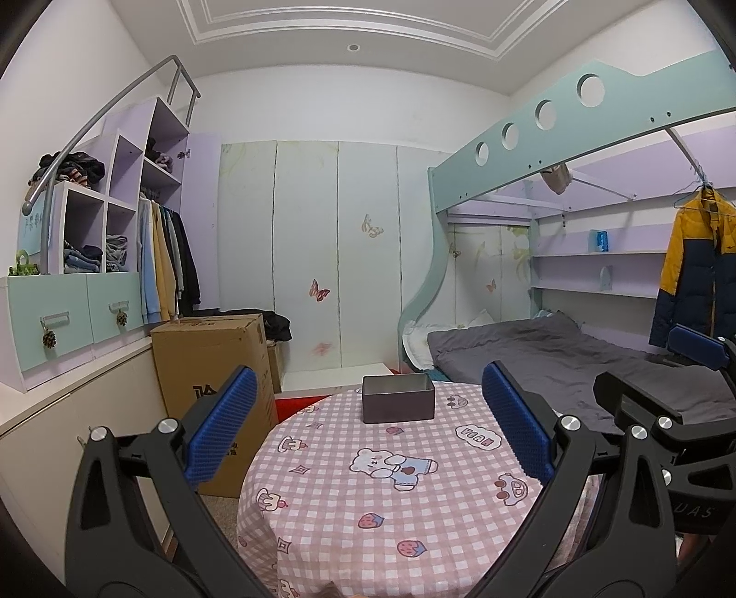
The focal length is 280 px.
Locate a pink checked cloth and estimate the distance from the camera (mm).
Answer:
(368, 514), 266 mm

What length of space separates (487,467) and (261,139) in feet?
6.417

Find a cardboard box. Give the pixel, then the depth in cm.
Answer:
[213,368], 90.3 cm

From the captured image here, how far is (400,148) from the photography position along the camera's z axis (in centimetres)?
177.8

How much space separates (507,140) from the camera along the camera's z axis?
1.043 metres

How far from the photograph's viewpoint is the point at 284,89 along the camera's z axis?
1.606 meters

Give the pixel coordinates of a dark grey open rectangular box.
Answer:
(397, 398)

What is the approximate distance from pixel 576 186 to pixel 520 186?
51.7 cm

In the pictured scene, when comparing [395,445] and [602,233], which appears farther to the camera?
[602,233]

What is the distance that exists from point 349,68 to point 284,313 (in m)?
1.840

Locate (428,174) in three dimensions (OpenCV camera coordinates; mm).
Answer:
(393, -744, 1812)

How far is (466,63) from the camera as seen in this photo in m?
1.631

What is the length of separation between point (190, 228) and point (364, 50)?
5.525 ft

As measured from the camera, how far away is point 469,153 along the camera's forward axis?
130.0 centimetres

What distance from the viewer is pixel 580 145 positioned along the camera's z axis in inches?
25.08

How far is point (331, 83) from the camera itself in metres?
1.678

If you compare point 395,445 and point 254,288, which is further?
point 254,288

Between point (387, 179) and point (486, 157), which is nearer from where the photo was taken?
point (486, 157)

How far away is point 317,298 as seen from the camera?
1.688m

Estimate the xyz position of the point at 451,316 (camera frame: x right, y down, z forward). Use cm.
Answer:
(55.6, 22.1, 187.7)
